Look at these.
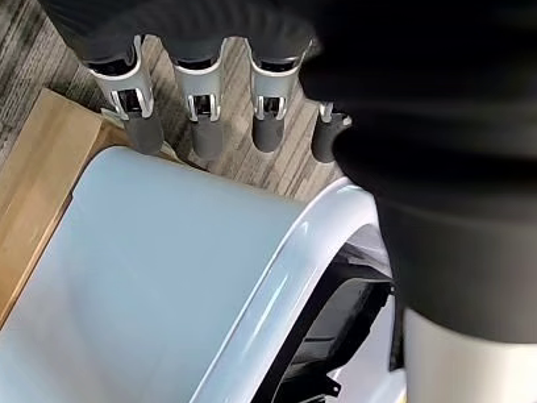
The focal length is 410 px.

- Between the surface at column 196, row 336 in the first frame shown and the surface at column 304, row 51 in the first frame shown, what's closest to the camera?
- The surface at column 304, row 51 in the first frame shown
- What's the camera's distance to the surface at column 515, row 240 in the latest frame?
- Around 5.4 centimetres
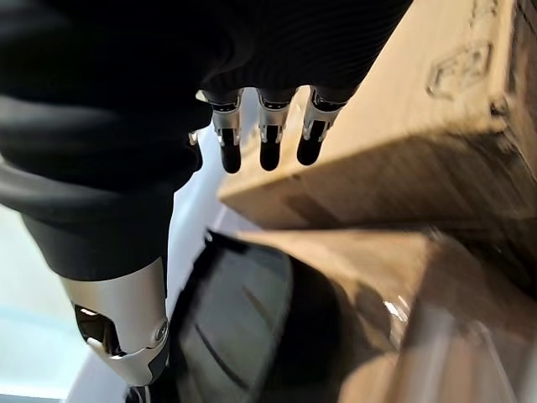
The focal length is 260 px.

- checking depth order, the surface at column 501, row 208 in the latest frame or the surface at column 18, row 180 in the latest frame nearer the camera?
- The surface at column 18, row 180 in the latest frame
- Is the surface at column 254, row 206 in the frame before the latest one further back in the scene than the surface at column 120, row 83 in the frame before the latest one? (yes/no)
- Yes
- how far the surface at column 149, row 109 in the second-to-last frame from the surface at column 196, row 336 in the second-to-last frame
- Around 11.6 centimetres
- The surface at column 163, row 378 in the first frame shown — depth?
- Around 20.8 centimetres
